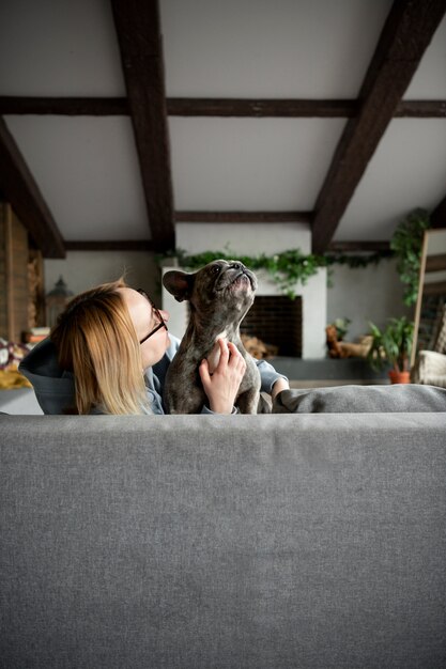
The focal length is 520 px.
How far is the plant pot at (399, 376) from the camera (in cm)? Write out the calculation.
Edge pixels: (389, 376), (410, 376)
Physical span ≈ 22.6 cm
Span in the image = 410 - 389 = 21 px
Depth = focal length * physical span / span in the image = 520 * 22.6 / 21 = 559.6 cm
